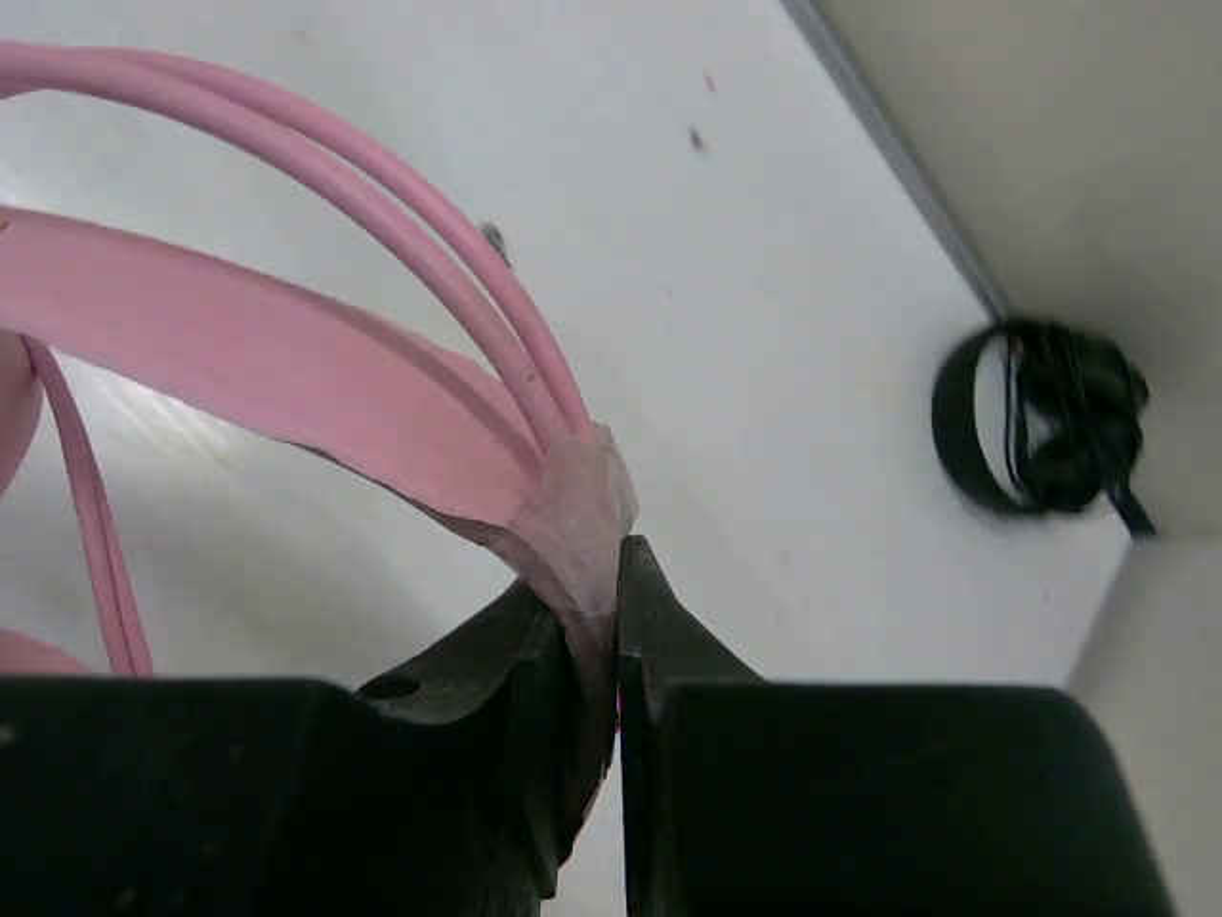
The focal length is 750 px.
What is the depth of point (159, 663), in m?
0.32
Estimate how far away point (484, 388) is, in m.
0.12
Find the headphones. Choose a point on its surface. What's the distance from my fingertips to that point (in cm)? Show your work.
Where the fingertips would meet: at (598, 549), depth ≈ 14.9 cm
Headphones: at (1066, 377), depth ≈ 58.1 cm
Forward = object depth - fingertip depth = 58.1 - 14.9 = 43.2 cm
Right of the fingertips ≈ 34.9 cm
Down from the fingertips ≈ -7.8 cm
Distance = √(forward² + right² + down²) = √(43.2² + 34.9² + (-7.8)²) = 56.1 cm
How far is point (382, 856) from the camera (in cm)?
4.0
